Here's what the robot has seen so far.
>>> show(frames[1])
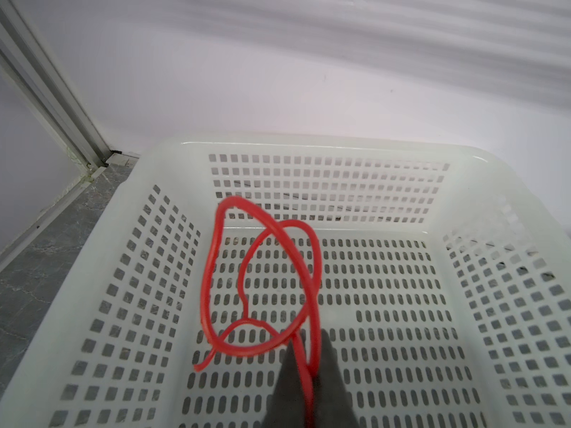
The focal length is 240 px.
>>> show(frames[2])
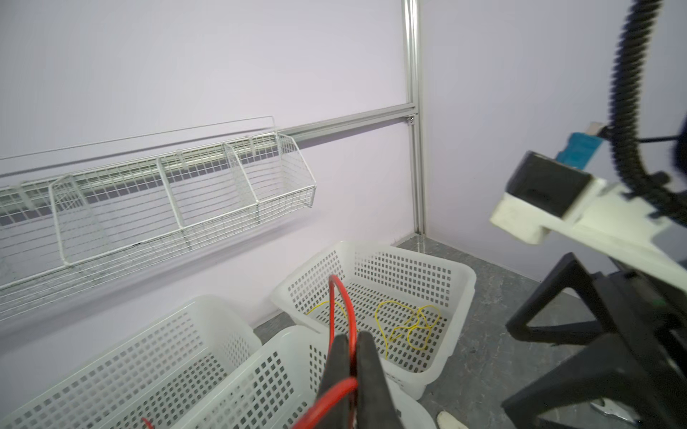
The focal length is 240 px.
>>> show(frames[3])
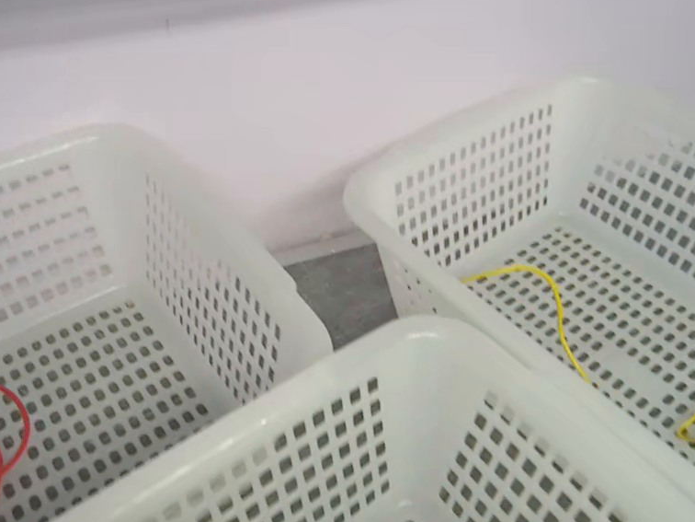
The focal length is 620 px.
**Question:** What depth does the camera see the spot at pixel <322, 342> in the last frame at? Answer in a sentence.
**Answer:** It's roughly 296 mm from the lens.

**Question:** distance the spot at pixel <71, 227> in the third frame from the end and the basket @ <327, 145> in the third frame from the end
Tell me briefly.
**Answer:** roughly 311 mm

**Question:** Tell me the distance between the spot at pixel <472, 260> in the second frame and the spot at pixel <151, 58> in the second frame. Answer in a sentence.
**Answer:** That's roughly 799 mm.

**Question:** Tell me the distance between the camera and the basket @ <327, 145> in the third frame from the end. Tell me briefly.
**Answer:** 232 mm or so.

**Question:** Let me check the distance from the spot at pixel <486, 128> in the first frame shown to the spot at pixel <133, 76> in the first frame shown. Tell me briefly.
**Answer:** Straight line: 377 mm.

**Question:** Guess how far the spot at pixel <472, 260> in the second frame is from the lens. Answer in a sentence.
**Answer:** That's 659 mm.

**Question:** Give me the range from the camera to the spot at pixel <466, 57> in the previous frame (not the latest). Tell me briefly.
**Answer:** 596 mm.

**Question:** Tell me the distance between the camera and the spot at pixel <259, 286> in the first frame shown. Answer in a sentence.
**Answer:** The spot at pixel <259, 286> in the first frame shown sits about 255 mm away.

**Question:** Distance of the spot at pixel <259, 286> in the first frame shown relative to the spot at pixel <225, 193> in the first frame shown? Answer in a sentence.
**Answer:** It comes to 100 mm.

